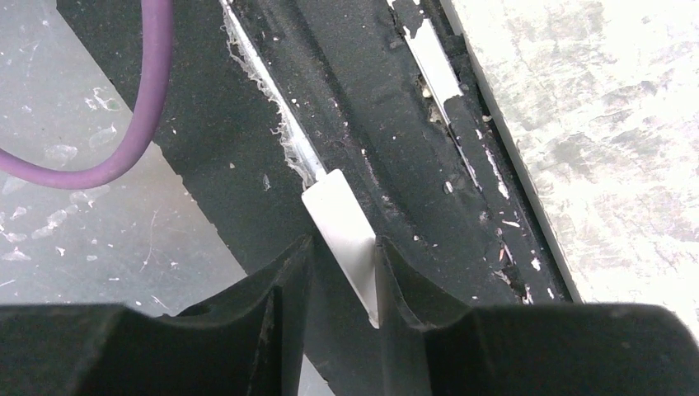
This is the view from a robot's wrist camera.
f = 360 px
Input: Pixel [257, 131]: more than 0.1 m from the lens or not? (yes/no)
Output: Yes
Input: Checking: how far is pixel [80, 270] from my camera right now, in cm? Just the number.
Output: 16.8
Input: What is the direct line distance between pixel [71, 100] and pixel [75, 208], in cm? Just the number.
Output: 4.8
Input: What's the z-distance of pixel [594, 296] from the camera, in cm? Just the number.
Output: 15.8
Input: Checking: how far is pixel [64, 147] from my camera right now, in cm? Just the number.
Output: 14.9
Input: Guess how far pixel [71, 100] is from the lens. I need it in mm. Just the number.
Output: 142
